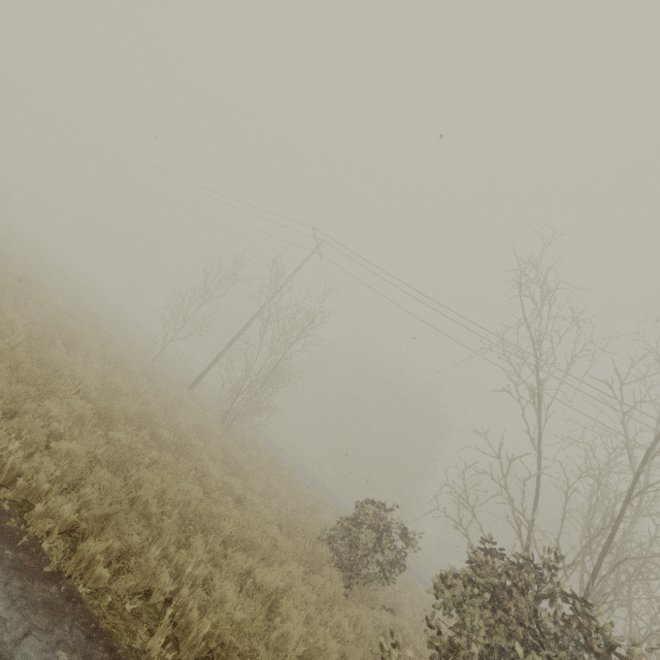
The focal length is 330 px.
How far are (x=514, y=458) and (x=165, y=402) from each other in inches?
448

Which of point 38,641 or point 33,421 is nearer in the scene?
point 38,641

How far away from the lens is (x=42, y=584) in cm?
344

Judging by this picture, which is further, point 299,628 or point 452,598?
point 452,598

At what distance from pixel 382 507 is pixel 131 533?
6977 mm

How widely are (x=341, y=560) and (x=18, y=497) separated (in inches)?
337

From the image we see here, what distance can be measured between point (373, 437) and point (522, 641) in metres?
34.8

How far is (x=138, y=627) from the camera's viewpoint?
375cm

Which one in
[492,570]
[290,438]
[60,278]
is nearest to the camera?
[492,570]

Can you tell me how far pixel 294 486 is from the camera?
15.8 meters

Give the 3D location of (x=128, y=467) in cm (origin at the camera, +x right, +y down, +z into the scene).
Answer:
(-331, 226, 542)

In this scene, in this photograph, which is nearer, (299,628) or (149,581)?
(149,581)

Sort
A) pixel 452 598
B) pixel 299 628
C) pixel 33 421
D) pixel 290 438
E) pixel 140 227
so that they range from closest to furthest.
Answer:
1. pixel 299 628
2. pixel 33 421
3. pixel 452 598
4. pixel 290 438
5. pixel 140 227

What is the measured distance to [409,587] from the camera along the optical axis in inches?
558

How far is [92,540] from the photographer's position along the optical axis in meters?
3.94

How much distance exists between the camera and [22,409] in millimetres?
5344

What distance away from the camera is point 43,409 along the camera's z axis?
18.8 feet

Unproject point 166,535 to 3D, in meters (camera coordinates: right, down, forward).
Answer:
(-2.38, 2.99, 4.80)
